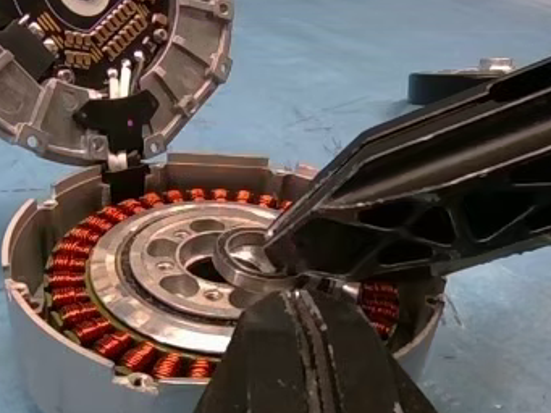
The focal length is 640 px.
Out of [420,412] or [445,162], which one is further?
[445,162]

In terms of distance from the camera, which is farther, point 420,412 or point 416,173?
point 416,173

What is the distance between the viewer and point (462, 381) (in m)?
0.16

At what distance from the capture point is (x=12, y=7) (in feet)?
0.51

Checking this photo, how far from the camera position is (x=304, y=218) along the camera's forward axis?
0.405ft

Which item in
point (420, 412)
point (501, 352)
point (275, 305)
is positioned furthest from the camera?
point (501, 352)

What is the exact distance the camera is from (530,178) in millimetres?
105

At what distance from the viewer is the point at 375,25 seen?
553 mm

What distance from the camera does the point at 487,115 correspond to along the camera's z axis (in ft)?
0.36

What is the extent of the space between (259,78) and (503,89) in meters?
0.27

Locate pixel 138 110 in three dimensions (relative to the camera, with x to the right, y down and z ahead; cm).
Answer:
(-3.7, -2.6, 17.3)

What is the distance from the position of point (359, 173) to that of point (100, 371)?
0.06m

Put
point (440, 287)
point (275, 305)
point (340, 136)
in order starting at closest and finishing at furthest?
point (275, 305) → point (440, 287) → point (340, 136)

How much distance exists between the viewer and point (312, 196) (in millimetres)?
129

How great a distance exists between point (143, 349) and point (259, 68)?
29.6 centimetres

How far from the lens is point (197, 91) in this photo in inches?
7.50

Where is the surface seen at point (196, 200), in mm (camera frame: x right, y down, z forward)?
(-20, -1, 164)

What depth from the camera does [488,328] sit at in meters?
0.19

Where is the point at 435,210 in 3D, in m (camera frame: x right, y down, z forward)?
(0.027, 0.001, 0.110)

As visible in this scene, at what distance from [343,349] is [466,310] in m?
0.12

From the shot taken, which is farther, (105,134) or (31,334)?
(105,134)

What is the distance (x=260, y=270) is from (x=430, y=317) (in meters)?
0.04
